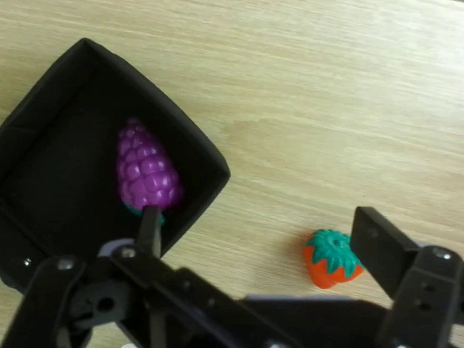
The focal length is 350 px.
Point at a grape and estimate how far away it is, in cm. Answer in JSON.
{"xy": [149, 169], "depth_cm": 25.8}
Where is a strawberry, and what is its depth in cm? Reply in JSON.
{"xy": [329, 259], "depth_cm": 26.5}
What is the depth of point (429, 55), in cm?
27.9
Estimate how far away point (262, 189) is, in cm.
29.9
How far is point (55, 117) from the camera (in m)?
0.289
